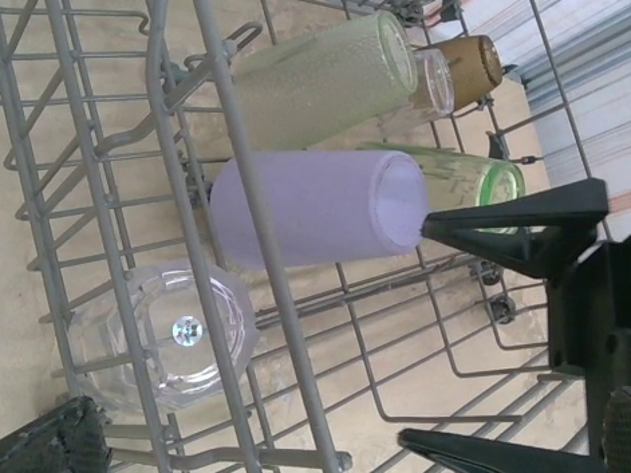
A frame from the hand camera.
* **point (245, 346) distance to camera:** 24.7 centimetres
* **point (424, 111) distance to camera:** 43.7 centimetres
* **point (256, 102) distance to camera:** 37.6 centimetres
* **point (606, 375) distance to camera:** 20.0 centimetres
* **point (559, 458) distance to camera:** 17.5 centimetres
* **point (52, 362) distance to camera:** 31.4 centimetres
